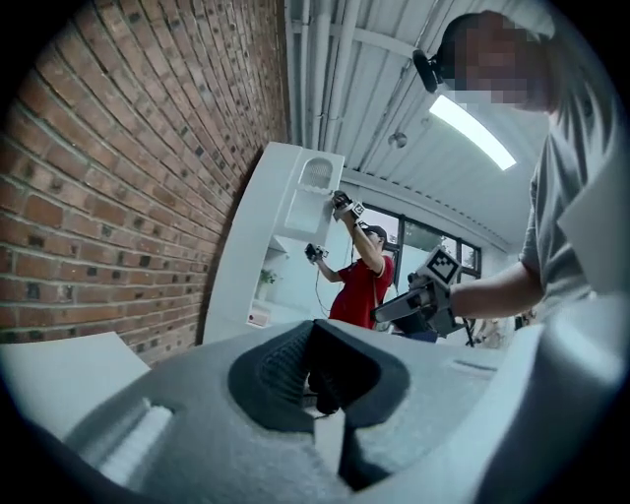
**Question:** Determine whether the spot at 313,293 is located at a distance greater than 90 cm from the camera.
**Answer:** yes

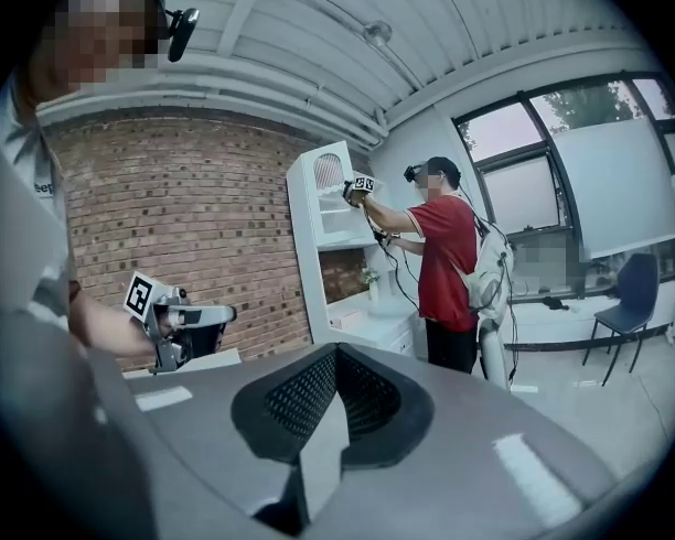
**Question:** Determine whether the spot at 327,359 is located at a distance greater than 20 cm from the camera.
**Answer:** no

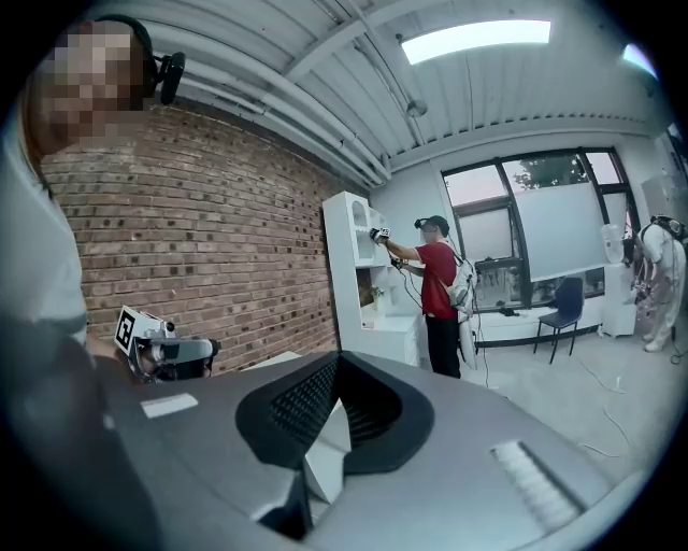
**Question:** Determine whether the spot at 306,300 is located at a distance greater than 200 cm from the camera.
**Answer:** no

